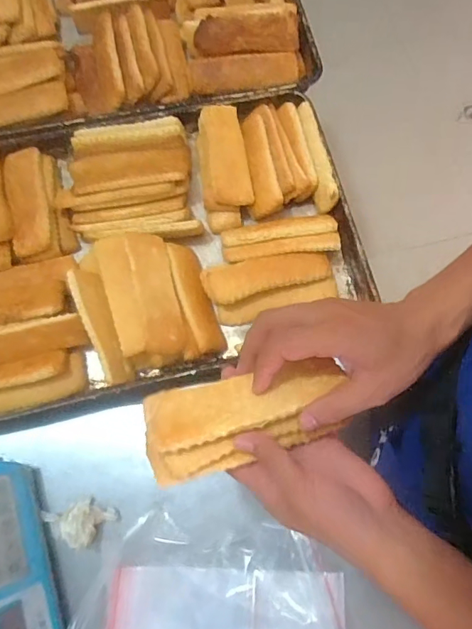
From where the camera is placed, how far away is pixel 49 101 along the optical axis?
0.723m

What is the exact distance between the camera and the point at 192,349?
2.002 ft

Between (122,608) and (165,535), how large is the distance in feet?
0.286

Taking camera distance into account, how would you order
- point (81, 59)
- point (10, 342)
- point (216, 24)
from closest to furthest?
point (10, 342) < point (216, 24) < point (81, 59)

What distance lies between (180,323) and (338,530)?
0.336 m

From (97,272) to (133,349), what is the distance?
120mm

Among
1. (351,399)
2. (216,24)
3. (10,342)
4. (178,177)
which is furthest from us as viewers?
(216,24)

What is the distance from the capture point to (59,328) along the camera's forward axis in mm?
614

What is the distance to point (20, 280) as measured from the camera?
2.161ft

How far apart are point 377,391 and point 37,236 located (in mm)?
509

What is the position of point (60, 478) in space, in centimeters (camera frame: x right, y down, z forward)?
(-22.0, 20.7, 62.6)

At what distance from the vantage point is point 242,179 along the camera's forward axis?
66.2 centimetres

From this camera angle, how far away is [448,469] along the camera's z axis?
0.387 metres

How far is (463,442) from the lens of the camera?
0.373m

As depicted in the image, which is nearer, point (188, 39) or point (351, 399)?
point (351, 399)

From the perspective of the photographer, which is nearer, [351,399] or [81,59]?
[351,399]

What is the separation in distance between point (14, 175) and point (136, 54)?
0.891 feet

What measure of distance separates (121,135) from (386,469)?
58.0 cm

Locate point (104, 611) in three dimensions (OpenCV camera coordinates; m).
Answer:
(-0.147, 0.338, 0.564)

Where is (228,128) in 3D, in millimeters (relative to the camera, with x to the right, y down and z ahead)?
(-9, -276, 694)

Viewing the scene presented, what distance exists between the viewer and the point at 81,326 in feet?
2.038

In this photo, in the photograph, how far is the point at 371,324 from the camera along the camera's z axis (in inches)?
13.78

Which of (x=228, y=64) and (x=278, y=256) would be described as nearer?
(x=278, y=256)
